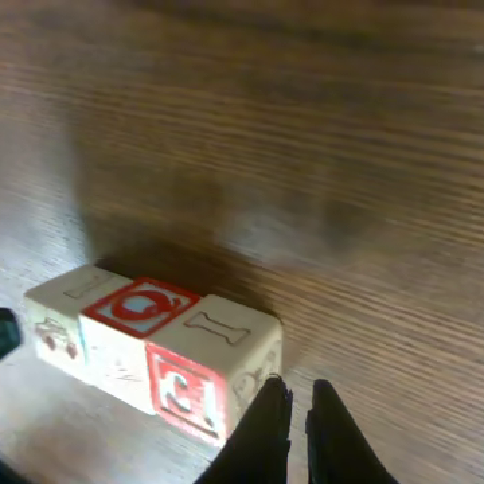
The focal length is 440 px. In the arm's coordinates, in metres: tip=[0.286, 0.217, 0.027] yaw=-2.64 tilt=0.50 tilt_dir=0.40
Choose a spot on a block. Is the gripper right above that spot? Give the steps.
Block: at (62, 296)
Going straight down, the gripper lands at: (358, 319)
Error right in the picture ≈ -0.101 m
Error up in the picture ≈ -0.008 m (measured in the arm's xy plane; from this camera angle, the point appears above the landing spot)
Picture right, in the arm's axes = (cos(yaw), sin(yaw)) = (cos(-2.64), sin(-2.64)) = (-0.877, -0.481)
Picture up, in the arm's axes = (-sin(yaw), cos(yaw)) = (0.481, -0.877)
Move = error right × picture right + error up × picture up = -0.101 × (-0.877, -0.481) + (-0.008) × (0.481, -0.877) = (0.085, 0.056) m
New position = tip + move = (0.286, 0.217) + (0.085, 0.056) = (0.371, 0.273) m
Length of the move = √(0.085² + 0.056²) = 0.102 m
Lined up (within 0.02 m)? 0.102 ≥ 0.02, so no
